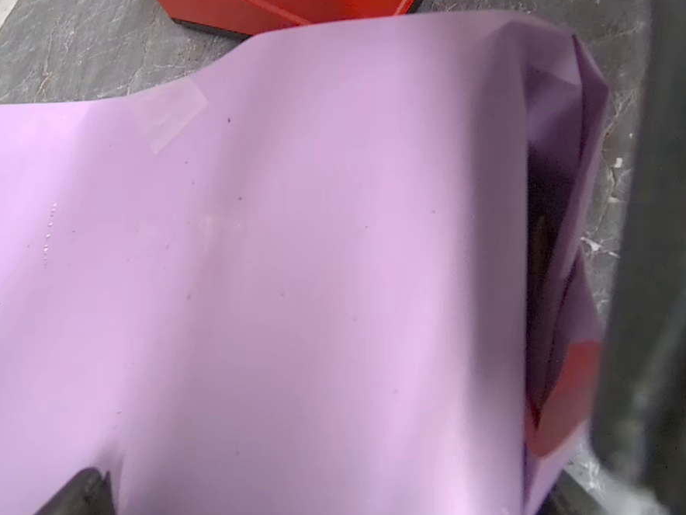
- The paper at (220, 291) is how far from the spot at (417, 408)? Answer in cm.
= 4.5
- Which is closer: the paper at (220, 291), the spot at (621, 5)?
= paper at (220, 291)
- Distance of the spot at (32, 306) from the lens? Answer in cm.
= 12.9
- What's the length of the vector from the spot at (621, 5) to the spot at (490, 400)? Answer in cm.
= 16.6
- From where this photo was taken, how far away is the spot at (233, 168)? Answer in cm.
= 11.5
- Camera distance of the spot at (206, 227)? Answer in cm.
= 11.3
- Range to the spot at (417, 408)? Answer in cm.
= 8.0
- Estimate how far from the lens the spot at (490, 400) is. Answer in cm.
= 7.9
